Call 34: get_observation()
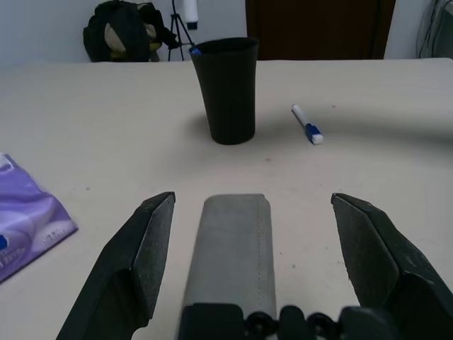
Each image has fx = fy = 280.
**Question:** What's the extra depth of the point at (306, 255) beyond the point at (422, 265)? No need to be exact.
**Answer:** about 15 centimetres

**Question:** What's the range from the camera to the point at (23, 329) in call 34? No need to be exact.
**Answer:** about 19 centimetres

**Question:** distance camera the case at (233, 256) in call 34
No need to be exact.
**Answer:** about 20 centimetres

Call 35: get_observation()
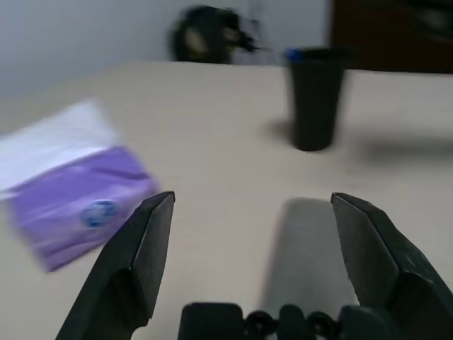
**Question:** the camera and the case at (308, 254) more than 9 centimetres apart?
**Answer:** yes

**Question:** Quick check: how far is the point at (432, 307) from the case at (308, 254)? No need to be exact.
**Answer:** about 14 centimetres

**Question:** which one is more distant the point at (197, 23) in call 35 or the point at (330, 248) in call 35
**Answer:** the point at (197, 23) in call 35

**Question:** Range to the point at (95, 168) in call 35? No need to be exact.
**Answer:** about 27 centimetres

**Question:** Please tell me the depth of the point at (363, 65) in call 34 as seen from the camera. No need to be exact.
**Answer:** about 58 centimetres

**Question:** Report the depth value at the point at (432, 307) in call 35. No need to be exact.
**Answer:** about 7 centimetres

